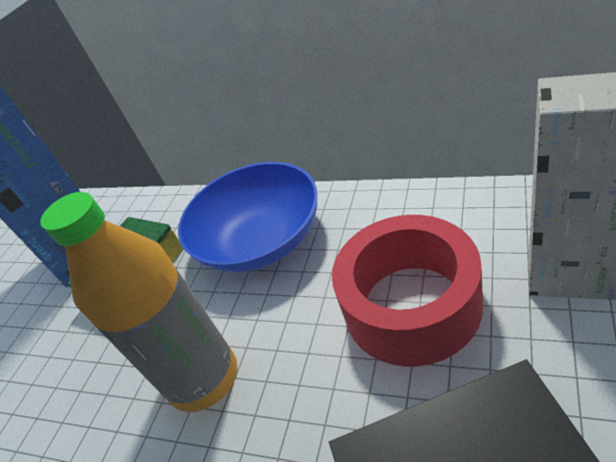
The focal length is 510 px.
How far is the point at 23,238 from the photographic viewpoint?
482 millimetres

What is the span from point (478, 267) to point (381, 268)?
0.295ft

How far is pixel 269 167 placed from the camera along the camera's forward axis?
0.522 meters

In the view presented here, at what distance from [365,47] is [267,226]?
342 mm

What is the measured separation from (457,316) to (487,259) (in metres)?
0.096

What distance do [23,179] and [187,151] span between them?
0.498m

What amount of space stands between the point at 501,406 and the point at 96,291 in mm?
250

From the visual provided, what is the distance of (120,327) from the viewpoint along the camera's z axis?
1.022 feet

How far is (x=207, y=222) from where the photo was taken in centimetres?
51.6

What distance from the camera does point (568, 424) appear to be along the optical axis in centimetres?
28.8

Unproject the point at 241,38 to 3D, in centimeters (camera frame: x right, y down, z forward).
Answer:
(-9.7, -28.1, 74.8)

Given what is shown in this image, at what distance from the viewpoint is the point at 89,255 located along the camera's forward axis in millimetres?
291

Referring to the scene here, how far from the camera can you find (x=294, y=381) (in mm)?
383

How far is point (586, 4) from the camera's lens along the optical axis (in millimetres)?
593

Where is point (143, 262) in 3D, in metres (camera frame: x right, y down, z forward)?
(-0.098, 0.019, 0.307)

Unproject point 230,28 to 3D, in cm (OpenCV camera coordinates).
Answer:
(-11.2, -29.3, 74.1)

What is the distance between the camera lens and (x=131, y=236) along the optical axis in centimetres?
31.1
